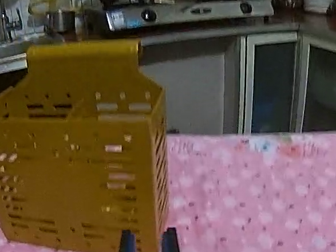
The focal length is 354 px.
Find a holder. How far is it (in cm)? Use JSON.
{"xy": [83, 167], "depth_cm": 25.6}
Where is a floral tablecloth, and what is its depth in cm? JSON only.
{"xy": [318, 218], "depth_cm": 31.3}
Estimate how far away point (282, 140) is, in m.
0.448
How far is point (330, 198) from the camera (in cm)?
33.8
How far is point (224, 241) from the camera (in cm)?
29.7
